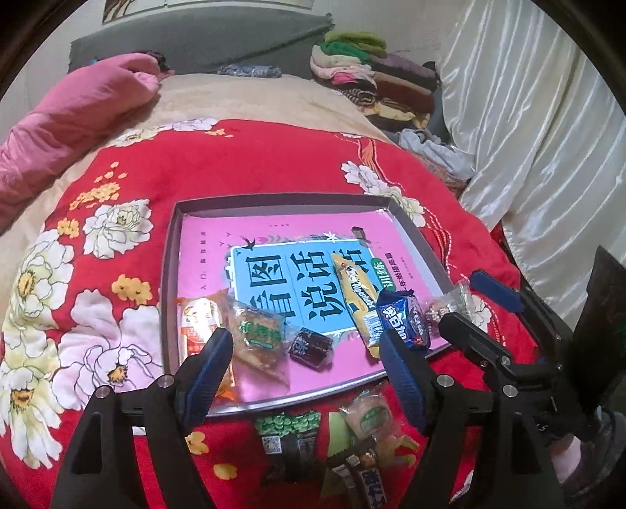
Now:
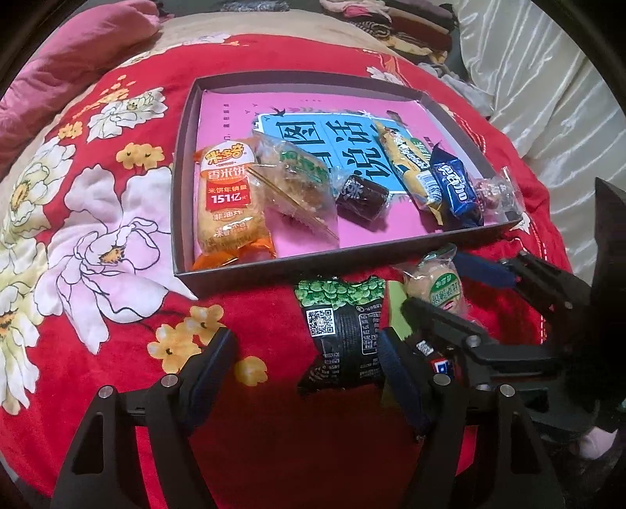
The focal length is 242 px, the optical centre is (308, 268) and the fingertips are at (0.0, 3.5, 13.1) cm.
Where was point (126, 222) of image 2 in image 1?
[125, 344]
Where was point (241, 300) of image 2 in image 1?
[216, 429]
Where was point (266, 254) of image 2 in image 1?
[231, 403]
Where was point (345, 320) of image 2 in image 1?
[288, 444]
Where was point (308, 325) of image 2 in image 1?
[263, 446]
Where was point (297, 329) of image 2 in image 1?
[256, 447]
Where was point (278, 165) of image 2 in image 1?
[238, 335]
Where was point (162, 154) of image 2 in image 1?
[150, 292]
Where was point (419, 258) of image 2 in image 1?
[355, 393]
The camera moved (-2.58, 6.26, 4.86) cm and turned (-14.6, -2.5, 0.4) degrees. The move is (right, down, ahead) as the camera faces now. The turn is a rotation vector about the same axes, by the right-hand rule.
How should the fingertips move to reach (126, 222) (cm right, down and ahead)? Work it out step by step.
Match in image 1: (125, 344)
Lens distortion: too large to triangulate
Depth by eye ≈ 14.2 cm
Right of the camera ≈ -13.7 cm
Down from the camera ≈ -3.4 cm
From the fingertips = (right, down, depth) - fingertips = (-13.7, -3.4, 14.2) - (0.0, 3.5, 13.1) = (-13.7, -6.9, 1.1) cm
Between the fingers? no
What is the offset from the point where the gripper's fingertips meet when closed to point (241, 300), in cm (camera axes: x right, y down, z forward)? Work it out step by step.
Match in image 1: (216, 429)
Lens distortion: too large to triangulate
Depth by eye ≈ 11.9 cm
Right of the camera ≈ -3.4 cm
Down from the camera ≈ 1.7 cm
From the fingertips = (right, down, depth) - fingertips = (-3.4, 1.7, 11.9) - (0.0, 3.5, 13.1) = (-3.4, -1.8, -1.2) cm
Between the fingers? no
